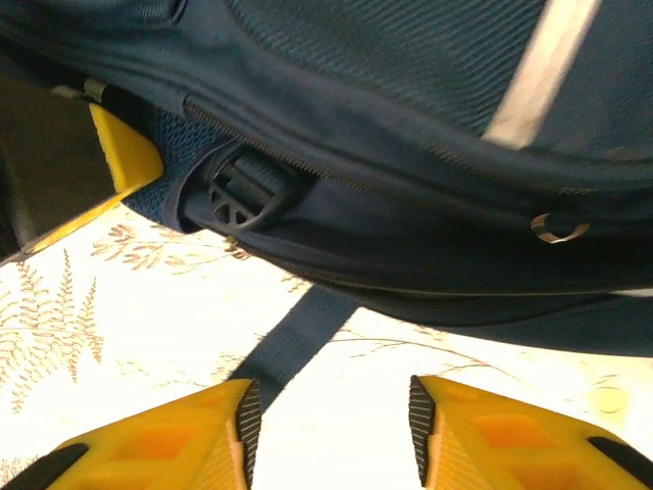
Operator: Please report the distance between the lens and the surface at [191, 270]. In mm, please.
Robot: roughly 212 mm
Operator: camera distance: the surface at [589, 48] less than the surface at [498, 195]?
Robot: yes
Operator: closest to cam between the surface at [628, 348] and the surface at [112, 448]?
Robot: the surface at [112, 448]
